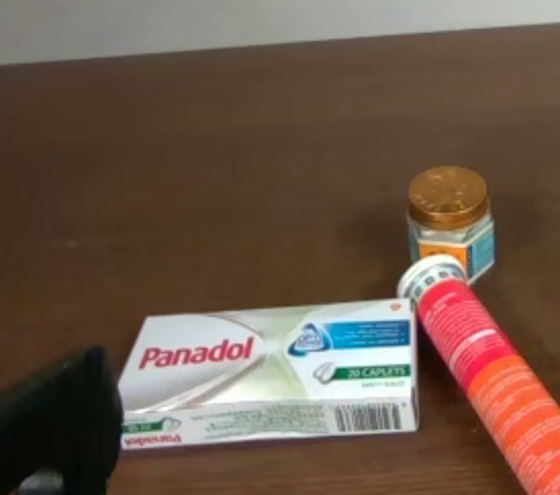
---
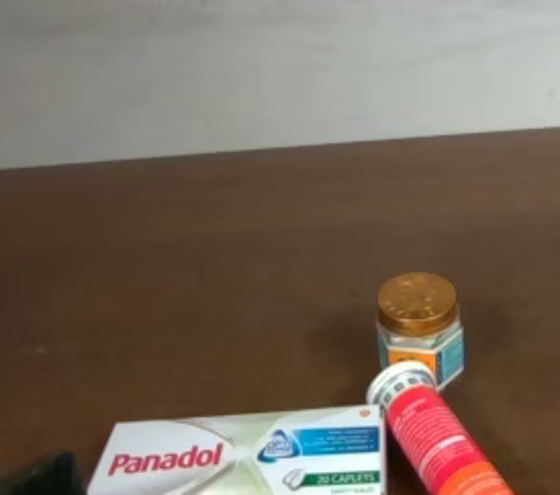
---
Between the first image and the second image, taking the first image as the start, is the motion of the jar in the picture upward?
No

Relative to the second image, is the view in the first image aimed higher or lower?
Lower

